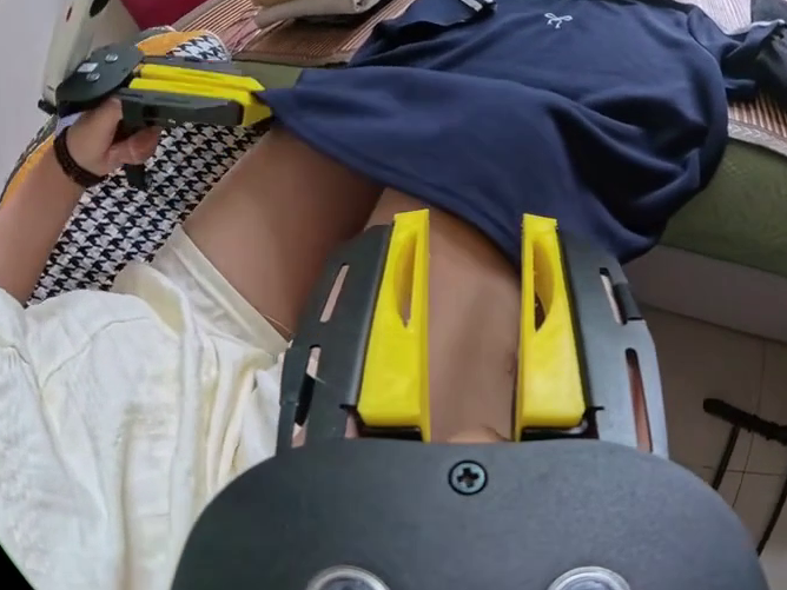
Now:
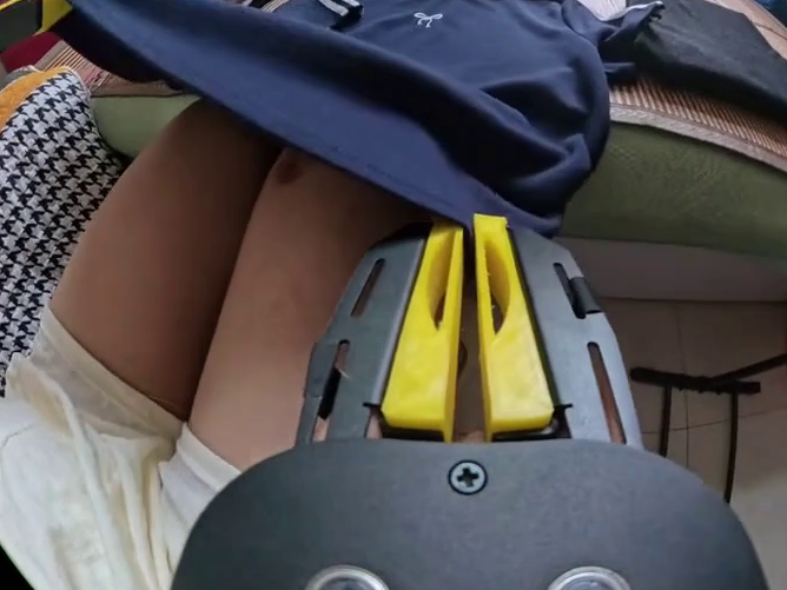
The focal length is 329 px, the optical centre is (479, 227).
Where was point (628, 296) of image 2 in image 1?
[719, 322]
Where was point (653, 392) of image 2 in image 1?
[720, 427]
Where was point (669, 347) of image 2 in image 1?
[749, 385]
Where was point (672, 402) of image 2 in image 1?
[737, 441]
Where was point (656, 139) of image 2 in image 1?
[769, 161]
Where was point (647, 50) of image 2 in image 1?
[767, 69]
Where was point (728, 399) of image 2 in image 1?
out of view
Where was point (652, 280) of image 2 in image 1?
[746, 311]
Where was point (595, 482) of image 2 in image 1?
on the gripper
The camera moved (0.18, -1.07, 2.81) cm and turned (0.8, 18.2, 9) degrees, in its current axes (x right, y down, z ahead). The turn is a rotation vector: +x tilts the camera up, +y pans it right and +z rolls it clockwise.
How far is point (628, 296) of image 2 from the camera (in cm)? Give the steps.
Match in image 1: (719, 322)
Lens distortion: too large to triangulate
Depth ≈ 79.7 cm
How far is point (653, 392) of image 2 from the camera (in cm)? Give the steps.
Match in image 1: (720, 427)
Lens distortion: too large to triangulate
Depth ≈ 68.9 cm
